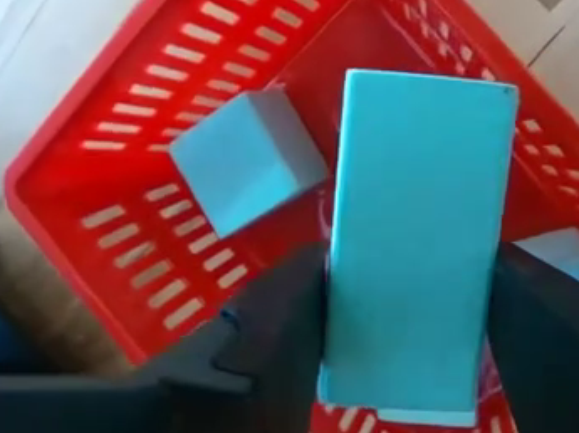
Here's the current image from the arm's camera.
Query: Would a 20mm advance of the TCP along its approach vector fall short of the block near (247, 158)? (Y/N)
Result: Y
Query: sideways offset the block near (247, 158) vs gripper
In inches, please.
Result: 1.6in left
